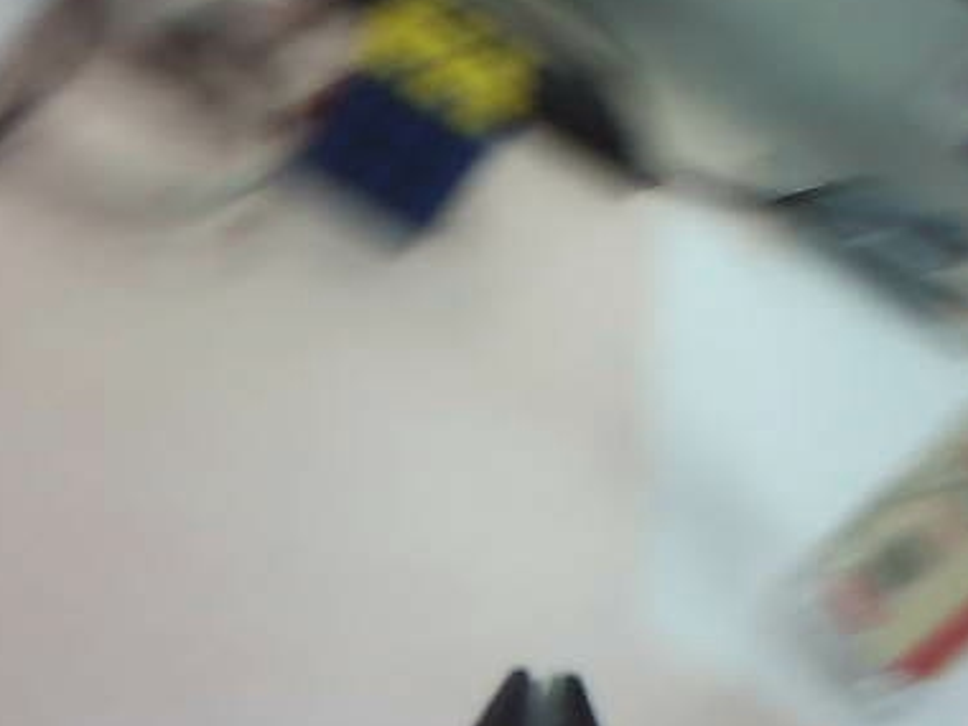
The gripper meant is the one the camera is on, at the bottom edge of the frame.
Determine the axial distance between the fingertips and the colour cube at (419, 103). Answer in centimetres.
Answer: 30.7
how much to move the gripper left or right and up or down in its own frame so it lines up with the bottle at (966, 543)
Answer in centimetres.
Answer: right: 10.6, down: 18.8
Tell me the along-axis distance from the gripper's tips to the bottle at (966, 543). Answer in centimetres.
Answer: 21.2
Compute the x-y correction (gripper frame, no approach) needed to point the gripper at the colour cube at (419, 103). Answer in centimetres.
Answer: left: 7.6, down: 7.7
